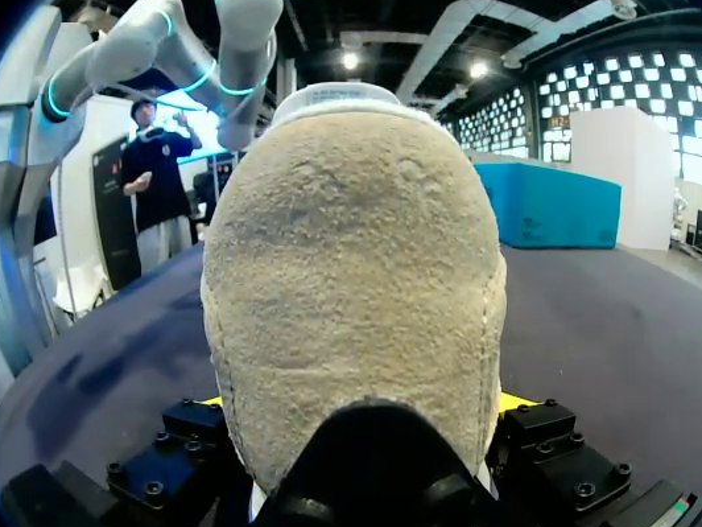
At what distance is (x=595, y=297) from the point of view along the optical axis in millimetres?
207

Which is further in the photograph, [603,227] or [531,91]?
[531,91]

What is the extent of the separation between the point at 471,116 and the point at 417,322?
328.34 inches

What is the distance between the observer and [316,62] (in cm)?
520.4

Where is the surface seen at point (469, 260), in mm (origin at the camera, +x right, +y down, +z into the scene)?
(24, -1, 54)

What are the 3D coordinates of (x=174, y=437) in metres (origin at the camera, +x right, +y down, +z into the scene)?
(-0.054, 0.050, 0.058)

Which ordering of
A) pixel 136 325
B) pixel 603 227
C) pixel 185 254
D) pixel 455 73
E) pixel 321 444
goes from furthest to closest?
pixel 455 73 → pixel 185 254 → pixel 603 227 → pixel 136 325 → pixel 321 444

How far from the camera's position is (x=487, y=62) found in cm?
483.9

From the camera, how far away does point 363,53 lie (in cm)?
503.8

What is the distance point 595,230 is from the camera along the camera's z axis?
0.38m

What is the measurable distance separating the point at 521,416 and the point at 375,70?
7.21m

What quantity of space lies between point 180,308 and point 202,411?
0.23 m

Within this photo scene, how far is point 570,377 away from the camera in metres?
0.12

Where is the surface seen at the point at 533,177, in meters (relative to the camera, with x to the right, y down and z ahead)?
(0.281, -0.142, 0.352)

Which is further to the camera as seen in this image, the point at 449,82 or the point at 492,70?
the point at 449,82

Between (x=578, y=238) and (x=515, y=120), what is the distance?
7.19 meters

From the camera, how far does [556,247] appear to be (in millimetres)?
389

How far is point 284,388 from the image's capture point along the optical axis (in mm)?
50

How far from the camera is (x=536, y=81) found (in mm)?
4499

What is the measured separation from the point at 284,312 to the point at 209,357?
0.524ft

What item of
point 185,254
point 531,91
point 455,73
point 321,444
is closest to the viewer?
point 321,444

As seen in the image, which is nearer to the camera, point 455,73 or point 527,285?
point 527,285

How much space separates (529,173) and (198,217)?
12.438 ft
